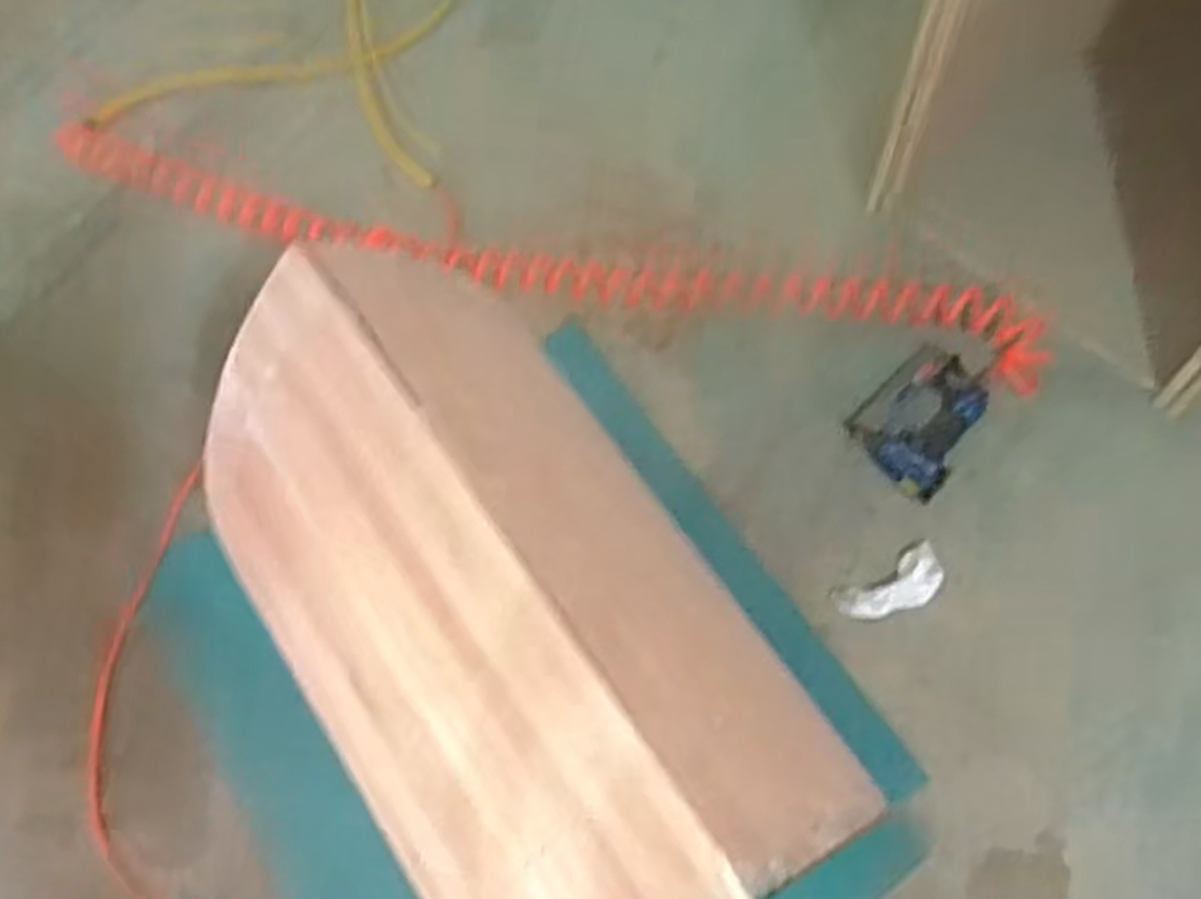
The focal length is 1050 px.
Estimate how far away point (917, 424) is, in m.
1.65
